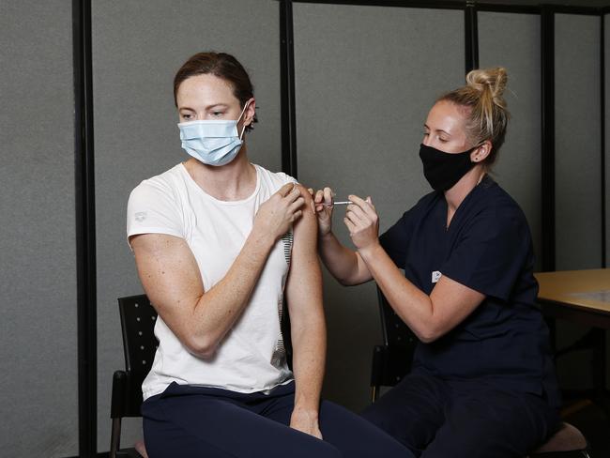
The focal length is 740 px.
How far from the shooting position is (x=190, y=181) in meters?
1.68

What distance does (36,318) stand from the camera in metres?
2.93

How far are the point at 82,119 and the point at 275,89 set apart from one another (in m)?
0.82

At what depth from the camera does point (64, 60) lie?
291 cm

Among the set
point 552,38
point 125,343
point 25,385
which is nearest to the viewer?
point 125,343

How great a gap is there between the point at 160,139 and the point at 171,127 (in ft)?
0.23

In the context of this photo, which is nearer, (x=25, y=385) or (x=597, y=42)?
(x=25, y=385)

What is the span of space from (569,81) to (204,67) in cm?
252

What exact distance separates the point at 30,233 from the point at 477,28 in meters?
2.18

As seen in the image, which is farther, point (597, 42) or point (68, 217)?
point (597, 42)

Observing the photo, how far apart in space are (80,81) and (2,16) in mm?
367

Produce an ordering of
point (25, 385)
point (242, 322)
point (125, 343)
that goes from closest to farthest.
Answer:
point (242, 322) < point (125, 343) < point (25, 385)

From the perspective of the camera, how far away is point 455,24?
3.40 m

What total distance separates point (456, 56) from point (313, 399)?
2272mm

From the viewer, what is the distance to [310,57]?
3221 mm

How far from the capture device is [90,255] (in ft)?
9.68

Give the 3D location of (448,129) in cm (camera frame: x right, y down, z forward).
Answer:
(38, -27, 196)

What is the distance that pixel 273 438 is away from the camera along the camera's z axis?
4.64ft

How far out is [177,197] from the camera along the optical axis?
1633 millimetres

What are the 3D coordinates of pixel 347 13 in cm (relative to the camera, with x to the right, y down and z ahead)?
(19, -95, 325)

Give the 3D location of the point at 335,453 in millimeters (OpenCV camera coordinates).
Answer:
(59, 431, 1414)

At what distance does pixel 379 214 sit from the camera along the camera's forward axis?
3.34 m

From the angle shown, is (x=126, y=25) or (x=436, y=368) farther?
(x=126, y=25)
